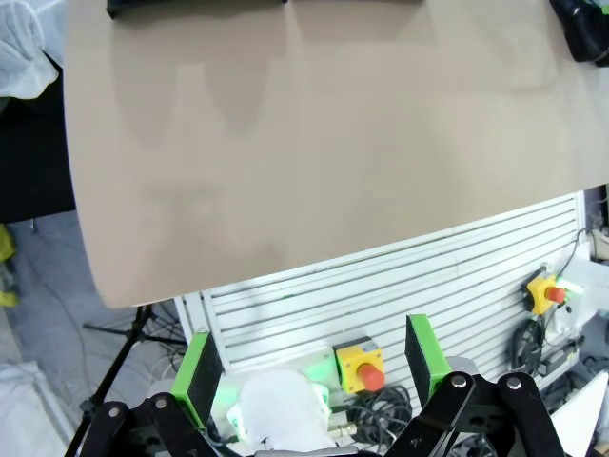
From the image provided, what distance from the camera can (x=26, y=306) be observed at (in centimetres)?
108.3

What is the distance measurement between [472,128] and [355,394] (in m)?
0.516

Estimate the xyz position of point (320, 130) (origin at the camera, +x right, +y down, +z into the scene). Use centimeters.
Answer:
(1.4, -12.8, 41.7)

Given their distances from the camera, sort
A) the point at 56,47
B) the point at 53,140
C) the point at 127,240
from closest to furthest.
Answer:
the point at 127,240 < the point at 56,47 < the point at 53,140

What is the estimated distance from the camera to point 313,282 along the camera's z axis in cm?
58.4

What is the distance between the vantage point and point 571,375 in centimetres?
165.7

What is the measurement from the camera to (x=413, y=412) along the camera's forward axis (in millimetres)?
674

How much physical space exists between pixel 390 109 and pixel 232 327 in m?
0.419

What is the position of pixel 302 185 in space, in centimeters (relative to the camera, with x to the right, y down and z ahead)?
(-0.8, -5.9, 41.9)

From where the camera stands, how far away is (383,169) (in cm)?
44.5

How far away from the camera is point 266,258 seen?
1.369 ft

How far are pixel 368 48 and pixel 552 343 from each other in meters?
0.885

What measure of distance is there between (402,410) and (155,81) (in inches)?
28.44

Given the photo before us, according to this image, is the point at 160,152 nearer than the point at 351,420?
Yes

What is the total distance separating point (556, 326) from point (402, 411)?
51.0cm

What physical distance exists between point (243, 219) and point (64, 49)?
33.3 cm

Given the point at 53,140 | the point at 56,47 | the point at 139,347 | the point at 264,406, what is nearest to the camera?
the point at 264,406

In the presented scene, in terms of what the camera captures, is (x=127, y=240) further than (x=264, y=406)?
No

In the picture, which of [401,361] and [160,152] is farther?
[401,361]

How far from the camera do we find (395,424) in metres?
0.634

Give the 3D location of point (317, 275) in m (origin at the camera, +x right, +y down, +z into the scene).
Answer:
(0.014, 0.071, 0.585)

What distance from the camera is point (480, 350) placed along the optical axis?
27.87 inches

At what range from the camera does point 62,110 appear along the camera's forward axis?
752 mm
